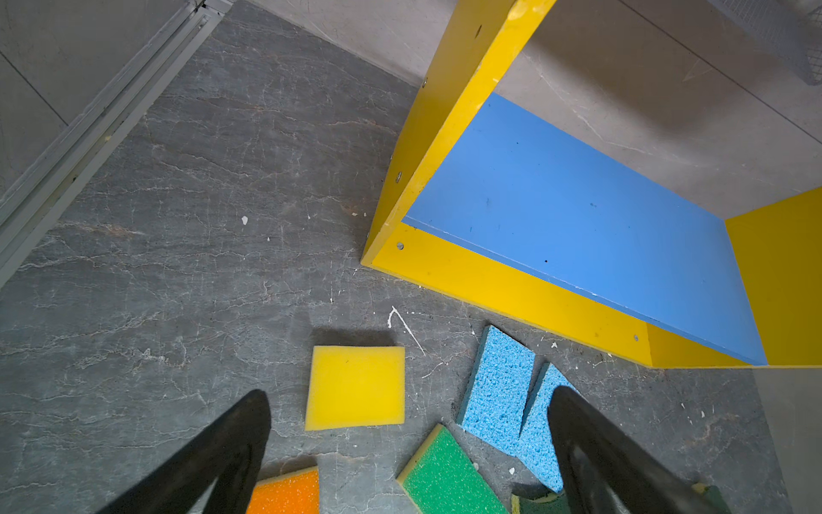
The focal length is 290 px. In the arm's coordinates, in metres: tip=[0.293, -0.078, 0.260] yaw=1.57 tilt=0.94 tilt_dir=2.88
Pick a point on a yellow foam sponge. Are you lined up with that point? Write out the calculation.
Yellow foam sponge: pixel (358, 375)
Where the gripper would land if lowered straight down: (332, 395)
Offset right in the image ≈ 0.025 m
Offset up in the image ≈ 0.017 m
Image right, in the arm's axes = (cos(yaw), sin(yaw)) = (cos(1.57), sin(1.57)) = (0.001, 1.000)
Image up, in the arm's axes = (-sin(yaw), cos(yaw)) = (-1.000, 0.001)
Move = offset right · image right + offset up · image up = 0.025 · (0.001, 1.000) + 0.017 · (-1.000, 0.001) = (-0.017, 0.025) m
Target = tip + move = (0.293, -0.078) + (-0.017, 0.025) = (0.276, -0.053) m
Length of the move = √((-0.017)² + 0.025²) = 0.030 m
Lined up (within 0.02 m)? 0.030 ≥ 0.02, so no
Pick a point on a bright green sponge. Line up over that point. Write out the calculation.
Bright green sponge: pixel (441, 480)
Where the gripper would land if lowered straight down: (332, 395)
Offset right in the image ≈ 0.121 m
Offset up in the image ≈ -0.077 m
Image right, in the arm's axes = (cos(yaw), sin(yaw)) = (cos(1.57), sin(1.57)) = (0.001, 1.000)
Image up, in the arm's axes = (-sin(yaw), cos(yaw)) = (-1.000, 0.001)
Move = offset right · image right + offset up · image up = 0.121 · (0.001, 1.000) + (-0.077) · (-1.000, 0.001) = (0.077, 0.121) m
Target = tip + move = (0.293, -0.078) + (0.077, 0.121) = (0.370, 0.043) m
Length of the move = √(0.077² + 0.121²) = 0.143 m
Lined up to begin with (within 0.02 m)? 0.143 ≥ 0.02, so no
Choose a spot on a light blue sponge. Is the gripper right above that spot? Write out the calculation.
Light blue sponge: pixel (495, 398)
Where the gripper would land if lowered straight down: (332, 395)
Offset right in the image ≈ 0.200 m
Offset up in the image ≈ -0.006 m
Image right, in the arm's axes = (cos(yaw), sin(yaw)) = (cos(1.57), sin(1.57)) = (0.001, 1.000)
Image up, in the arm's axes = (-sin(yaw), cos(yaw)) = (-1.000, 0.001)
Move = offset right · image right + offset up · image up = 0.200 · (0.001, 1.000) + (-0.006) · (-1.000, 0.001) = (0.006, 0.200) m
Target = tip + move = (0.293, -0.078) + (0.006, 0.200) = (0.299, 0.122) m
Length of the move = √(0.006² + 0.200²) = 0.200 m
Lined up (within 0.02 m)? 0.200 ≥ 0.02, so no
